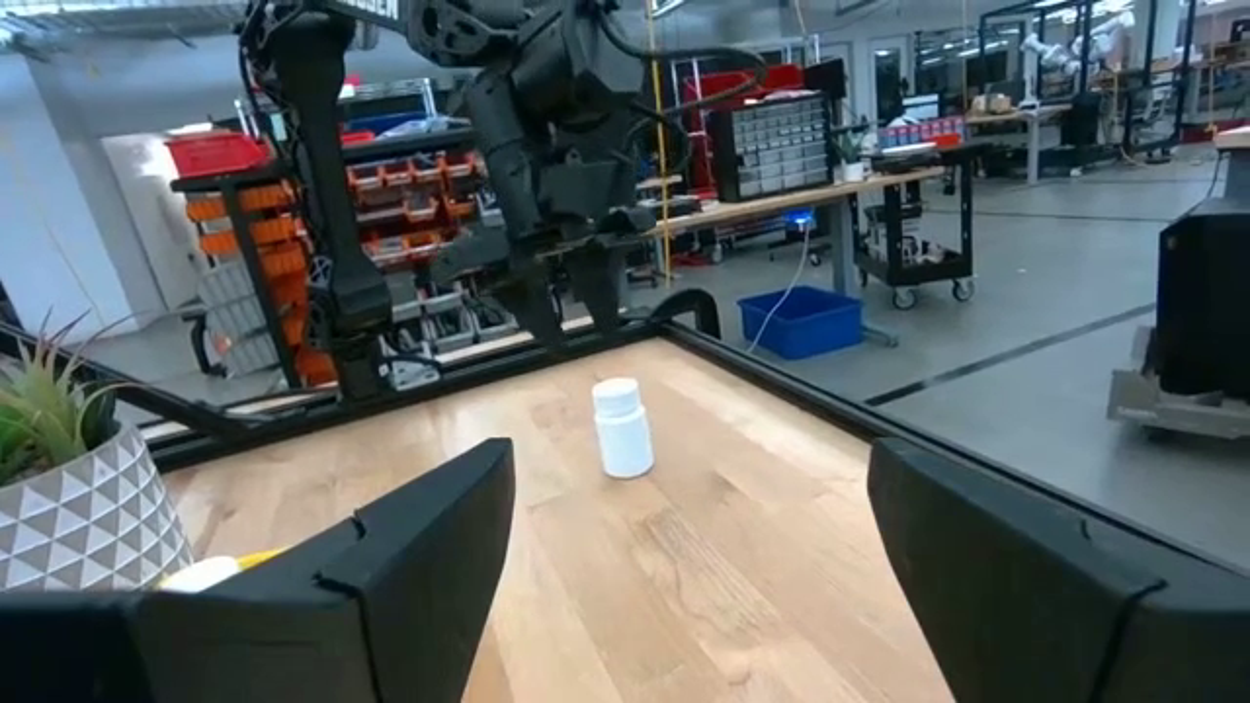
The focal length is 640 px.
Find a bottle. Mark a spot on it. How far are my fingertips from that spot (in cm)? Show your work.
Where the fingertips would meet: at (689, 462), depth ≈ 10.9 cm
Bottle: at (622, 426), depth ≈ 47.4 cm
Forward = object depth - fingertip depth = 47.4 - 10.9 = 36.5 cm
Right of the fingertips ≈ -1.5 cm
Down from the fingertips ≈ 3.5 cm
Distance = √(forward² + right² + down²) = √(36.5² + (-1.5)² + 3.5²) = 36.7 cm
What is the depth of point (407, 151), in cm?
215.0
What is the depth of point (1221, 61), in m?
4.424
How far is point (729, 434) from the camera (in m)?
0.530
